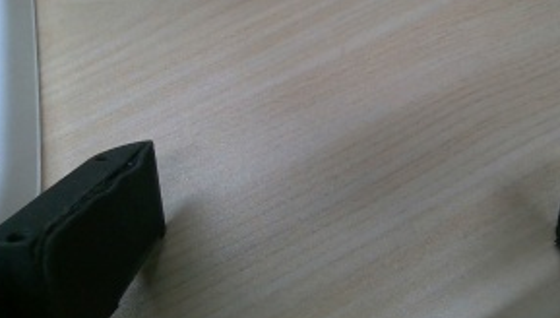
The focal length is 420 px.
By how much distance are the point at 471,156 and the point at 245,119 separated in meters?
0.060

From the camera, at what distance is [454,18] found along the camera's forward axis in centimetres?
12.0

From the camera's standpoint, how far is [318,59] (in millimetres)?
119

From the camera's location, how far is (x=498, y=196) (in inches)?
3.88

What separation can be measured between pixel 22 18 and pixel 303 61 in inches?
3.23

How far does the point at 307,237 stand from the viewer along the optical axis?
100mm

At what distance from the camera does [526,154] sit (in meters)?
0.102

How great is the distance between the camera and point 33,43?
5.04 inches

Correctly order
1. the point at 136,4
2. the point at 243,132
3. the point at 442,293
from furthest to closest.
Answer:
the point at 136,4
the point at 243,132
the point at 442,293

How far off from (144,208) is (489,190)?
79 millimetres

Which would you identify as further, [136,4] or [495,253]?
[136,4]

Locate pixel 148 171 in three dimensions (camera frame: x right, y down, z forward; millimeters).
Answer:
(-25, 2, 84)

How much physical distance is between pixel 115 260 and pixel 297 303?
4.0 centimetres

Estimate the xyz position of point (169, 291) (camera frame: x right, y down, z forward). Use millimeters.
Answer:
(-24, 30, 99)

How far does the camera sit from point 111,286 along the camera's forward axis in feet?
0.244

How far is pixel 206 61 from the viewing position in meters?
0.122

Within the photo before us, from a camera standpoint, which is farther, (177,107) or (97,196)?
(177,107)

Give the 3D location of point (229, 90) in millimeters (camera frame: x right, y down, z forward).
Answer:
(-14, -19, 118)

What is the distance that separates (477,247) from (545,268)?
16mm

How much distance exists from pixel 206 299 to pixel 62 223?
0.042 m

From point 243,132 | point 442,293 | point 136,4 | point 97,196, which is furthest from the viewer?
point 136,4

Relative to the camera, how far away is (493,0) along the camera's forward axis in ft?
0.398

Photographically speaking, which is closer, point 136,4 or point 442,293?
point 442,293
